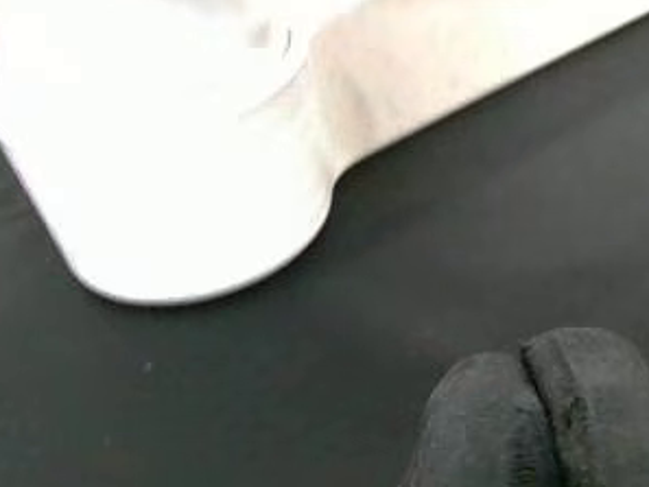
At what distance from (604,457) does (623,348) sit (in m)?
0.022

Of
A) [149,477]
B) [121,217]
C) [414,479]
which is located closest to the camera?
[414,479]

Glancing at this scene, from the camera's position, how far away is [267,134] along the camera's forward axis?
0.175m

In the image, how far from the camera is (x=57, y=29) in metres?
0.159

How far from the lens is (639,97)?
191mm

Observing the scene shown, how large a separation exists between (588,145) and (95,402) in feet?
0.357

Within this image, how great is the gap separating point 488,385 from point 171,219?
0.116 meters

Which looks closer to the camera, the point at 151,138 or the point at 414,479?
the point at 414,479

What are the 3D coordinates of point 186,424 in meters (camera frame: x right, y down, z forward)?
(-0.022, 0.030, 0.149)

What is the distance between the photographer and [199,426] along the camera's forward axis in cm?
14.9

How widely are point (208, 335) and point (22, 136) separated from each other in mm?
58

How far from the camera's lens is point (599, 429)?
0.222 ft

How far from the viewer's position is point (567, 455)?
0.219 ft

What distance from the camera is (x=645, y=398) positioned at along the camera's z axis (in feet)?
0.236

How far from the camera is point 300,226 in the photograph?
163mm

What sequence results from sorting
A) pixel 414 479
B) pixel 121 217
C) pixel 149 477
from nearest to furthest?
pixel 414 479
pixel 149 477
pixel 121 217

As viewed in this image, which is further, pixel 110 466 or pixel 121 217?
pixel 121 217

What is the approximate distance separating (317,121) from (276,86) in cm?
1.8

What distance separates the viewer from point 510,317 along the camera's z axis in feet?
0.499

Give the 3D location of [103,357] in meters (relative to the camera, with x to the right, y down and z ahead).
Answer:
(-0.038, 0.020, 0.164)

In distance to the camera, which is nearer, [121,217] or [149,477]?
[149,477]

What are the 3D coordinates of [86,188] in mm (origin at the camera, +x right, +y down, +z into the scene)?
(-46, -10, 184)

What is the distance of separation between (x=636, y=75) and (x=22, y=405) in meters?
0.143
